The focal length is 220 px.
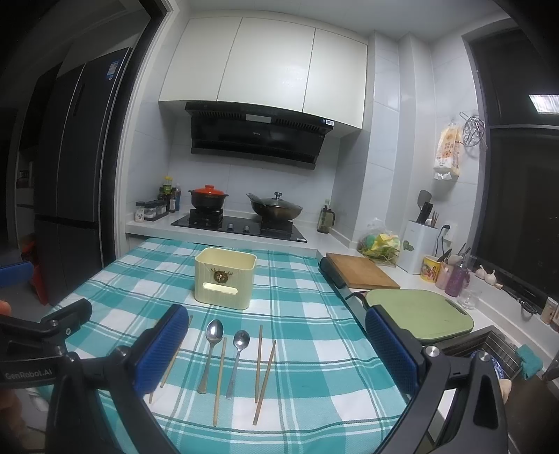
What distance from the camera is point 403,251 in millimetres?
948

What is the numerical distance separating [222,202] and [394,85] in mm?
1330

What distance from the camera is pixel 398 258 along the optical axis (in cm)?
97.7

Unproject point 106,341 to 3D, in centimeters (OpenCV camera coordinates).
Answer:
(-36.1, 21.2, 31.3)

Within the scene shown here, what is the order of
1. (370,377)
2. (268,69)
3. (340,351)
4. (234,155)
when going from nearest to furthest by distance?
(370,377)
(340,351)
(268,69)
(234,155)

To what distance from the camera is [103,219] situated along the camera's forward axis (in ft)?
2.76

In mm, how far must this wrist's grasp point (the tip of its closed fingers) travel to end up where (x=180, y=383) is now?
315

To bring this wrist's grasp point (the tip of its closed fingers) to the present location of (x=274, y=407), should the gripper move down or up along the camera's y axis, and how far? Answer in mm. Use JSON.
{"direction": "down", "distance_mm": 242}

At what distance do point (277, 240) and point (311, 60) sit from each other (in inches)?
44.36

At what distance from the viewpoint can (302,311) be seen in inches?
23.66

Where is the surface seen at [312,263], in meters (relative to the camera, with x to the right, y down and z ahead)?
(0.176, 0.103, 1.019)

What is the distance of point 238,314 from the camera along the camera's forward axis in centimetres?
54.1

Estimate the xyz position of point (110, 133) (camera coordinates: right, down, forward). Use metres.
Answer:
(-0.818, -0.538, 0.723)

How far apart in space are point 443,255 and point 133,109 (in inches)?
63.74

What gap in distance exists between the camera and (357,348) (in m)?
0.46

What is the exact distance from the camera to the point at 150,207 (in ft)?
3.44

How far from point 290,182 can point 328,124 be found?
1.772ft

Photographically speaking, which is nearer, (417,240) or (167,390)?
(167,390)

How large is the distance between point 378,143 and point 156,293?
4.112 ft

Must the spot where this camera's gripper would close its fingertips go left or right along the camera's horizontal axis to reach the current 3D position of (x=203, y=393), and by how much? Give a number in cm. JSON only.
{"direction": "left", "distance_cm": 12.5}

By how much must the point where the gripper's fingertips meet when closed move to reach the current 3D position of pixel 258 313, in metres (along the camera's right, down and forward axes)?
(-0.049, 0.159, 0.432)

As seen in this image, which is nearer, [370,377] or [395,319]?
[370,377]

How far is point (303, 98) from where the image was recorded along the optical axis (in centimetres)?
102.4

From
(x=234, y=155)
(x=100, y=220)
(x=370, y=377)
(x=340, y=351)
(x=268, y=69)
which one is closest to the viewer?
(x=370, y=377)

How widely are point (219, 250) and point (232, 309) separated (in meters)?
0.19

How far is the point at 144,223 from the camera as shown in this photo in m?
0.99

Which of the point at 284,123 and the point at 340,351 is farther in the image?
the point at 284,123
